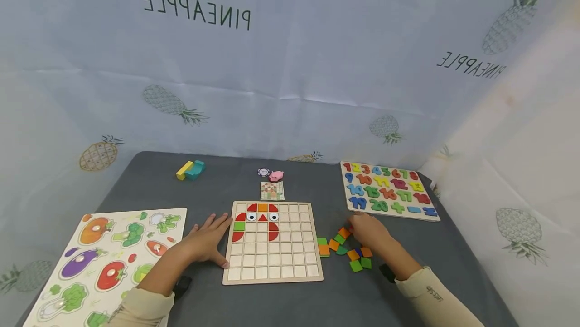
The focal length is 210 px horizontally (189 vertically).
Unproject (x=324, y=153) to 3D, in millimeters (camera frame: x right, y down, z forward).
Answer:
(120, -39, 729)

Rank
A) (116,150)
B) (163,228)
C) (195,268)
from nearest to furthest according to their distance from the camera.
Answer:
(195,268) < (163,228) < (116,150)

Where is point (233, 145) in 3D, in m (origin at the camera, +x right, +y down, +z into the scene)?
(-0.185, -0.063, 0.674)

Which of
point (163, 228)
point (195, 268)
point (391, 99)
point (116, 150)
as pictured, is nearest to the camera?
point (195, 268)

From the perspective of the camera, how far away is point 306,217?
58.4cm

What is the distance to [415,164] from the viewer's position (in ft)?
2.63

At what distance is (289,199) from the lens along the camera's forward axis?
623 mm

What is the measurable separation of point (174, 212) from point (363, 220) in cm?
47.3

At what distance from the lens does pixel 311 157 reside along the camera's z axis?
74.1 centimetres

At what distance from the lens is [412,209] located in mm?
660

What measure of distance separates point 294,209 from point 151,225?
1.180 ft

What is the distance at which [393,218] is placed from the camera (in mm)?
644

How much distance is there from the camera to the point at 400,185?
0.73 meters

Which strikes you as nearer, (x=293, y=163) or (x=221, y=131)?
(x=221, y=131)

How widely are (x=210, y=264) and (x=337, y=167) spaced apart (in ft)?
1.70

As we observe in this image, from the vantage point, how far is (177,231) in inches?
19.77

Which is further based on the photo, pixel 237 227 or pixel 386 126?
pixel 386 126

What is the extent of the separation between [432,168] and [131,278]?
97.8 centimetres

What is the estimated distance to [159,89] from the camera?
49.8 cm

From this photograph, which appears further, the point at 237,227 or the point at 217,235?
the point at 237,227

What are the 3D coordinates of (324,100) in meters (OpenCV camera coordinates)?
(0.090, -0.188, 0.558)

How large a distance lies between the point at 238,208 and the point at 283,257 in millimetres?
183

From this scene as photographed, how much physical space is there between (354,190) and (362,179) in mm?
71
